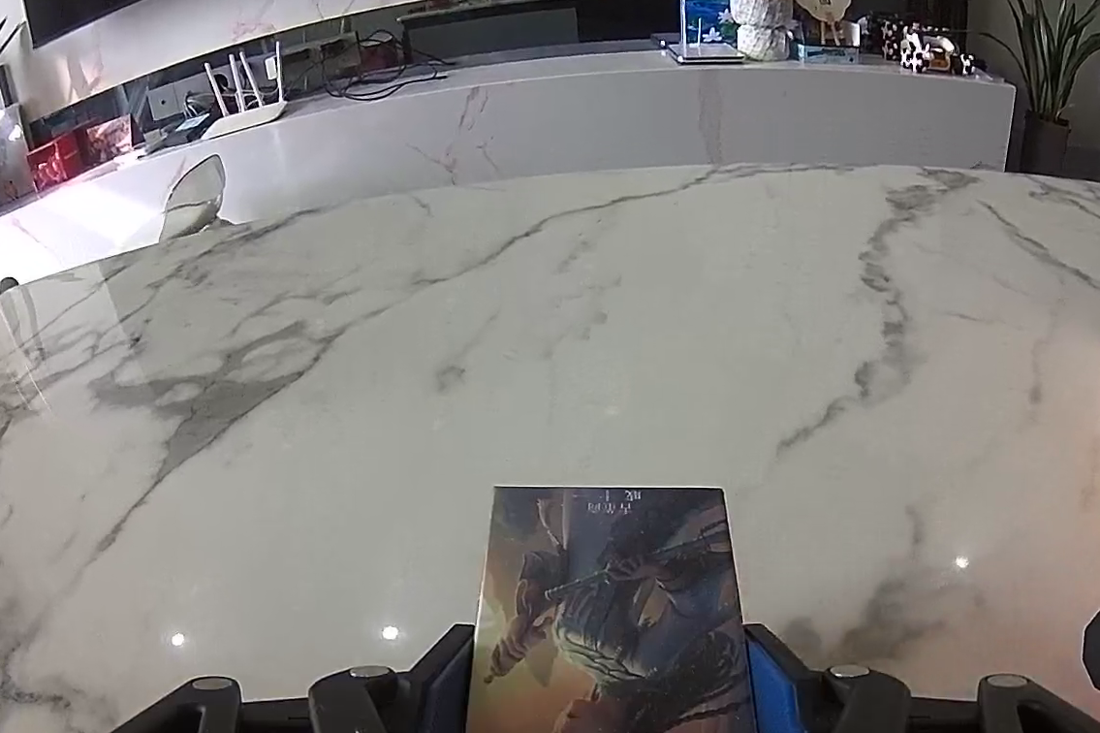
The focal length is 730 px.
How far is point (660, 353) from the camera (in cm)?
32.1
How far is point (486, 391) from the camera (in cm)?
30.8
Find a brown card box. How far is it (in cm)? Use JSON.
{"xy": [612, 711], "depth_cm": 12.3}
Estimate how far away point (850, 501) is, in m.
0.24
